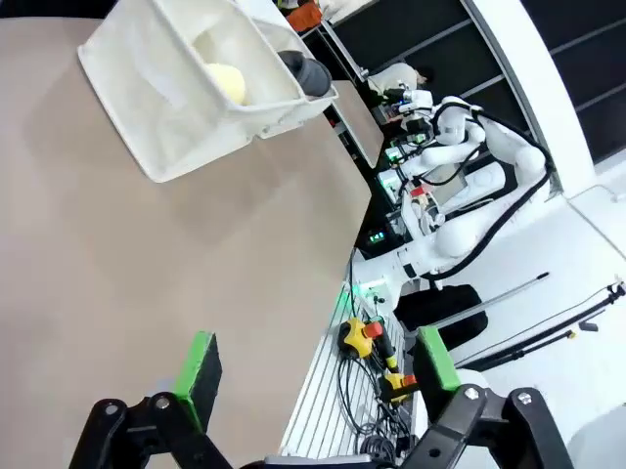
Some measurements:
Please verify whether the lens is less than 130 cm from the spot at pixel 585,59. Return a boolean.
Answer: false
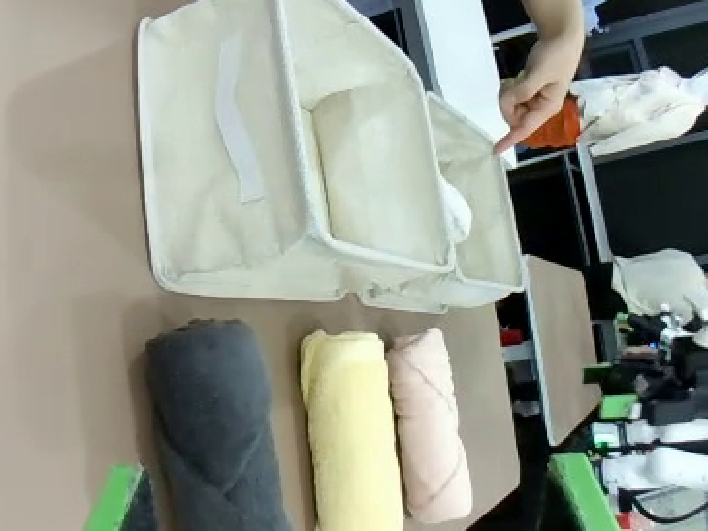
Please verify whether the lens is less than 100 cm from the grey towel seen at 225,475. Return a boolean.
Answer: true
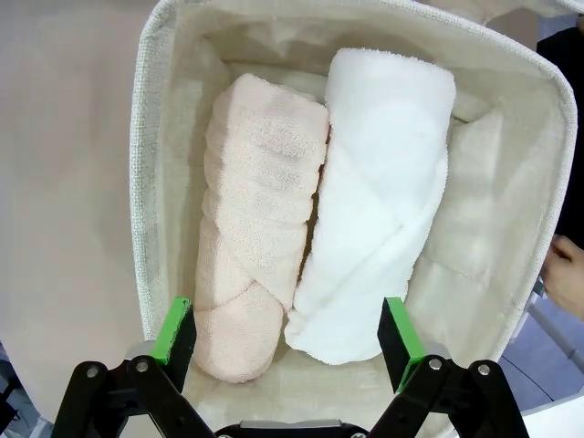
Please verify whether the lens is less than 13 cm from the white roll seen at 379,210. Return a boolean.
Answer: false
